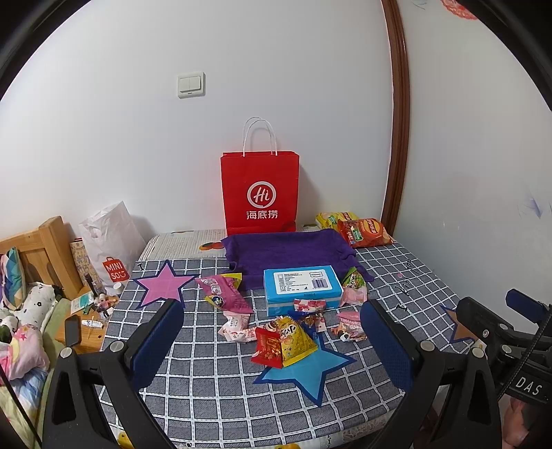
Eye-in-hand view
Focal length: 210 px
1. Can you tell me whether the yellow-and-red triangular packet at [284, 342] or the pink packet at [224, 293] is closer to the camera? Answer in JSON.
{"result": "yellow-and-red triangular packet"}
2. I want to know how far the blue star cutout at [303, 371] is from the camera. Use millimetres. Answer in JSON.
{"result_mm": 301}
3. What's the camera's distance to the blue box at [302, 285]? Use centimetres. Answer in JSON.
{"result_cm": 42.0}
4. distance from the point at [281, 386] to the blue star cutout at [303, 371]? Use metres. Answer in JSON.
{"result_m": 0.047}
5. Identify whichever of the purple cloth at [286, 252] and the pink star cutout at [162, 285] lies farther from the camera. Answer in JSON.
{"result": "purple cloth"}
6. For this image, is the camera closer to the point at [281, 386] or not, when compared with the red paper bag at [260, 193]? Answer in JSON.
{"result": true}
